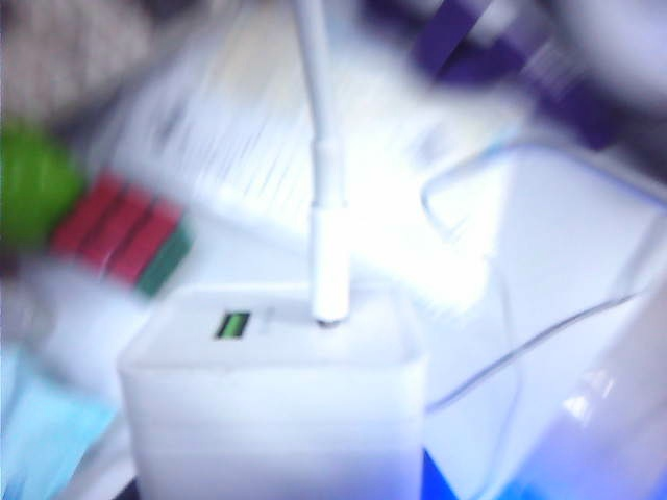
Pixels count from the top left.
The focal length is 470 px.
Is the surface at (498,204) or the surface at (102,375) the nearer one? The surface at (102,375).
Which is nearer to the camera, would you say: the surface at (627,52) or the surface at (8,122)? The surface at (8,122).
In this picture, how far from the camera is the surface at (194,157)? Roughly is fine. 15 in.
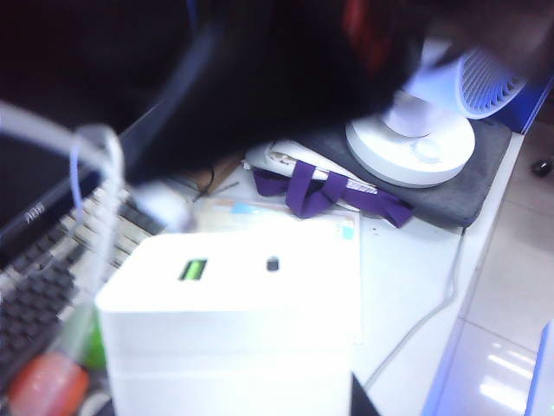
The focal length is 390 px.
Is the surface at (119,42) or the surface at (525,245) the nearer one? The surface at (119,42).
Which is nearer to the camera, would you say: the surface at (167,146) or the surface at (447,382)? The surface at (167,146).
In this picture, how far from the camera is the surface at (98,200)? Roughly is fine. 24 in.
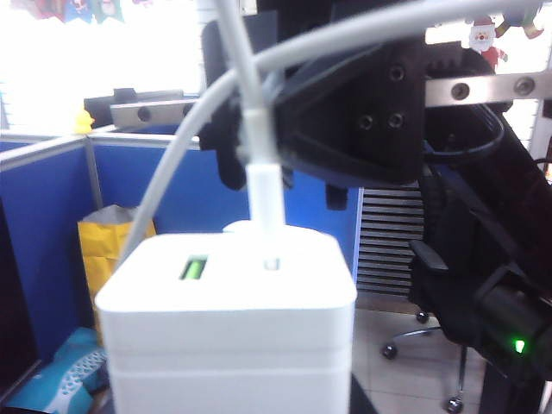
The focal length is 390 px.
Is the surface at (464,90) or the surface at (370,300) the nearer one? The surface at (464,90).
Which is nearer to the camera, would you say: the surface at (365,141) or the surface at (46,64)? The surface at (365,141).
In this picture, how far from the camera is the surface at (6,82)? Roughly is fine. 87 in.
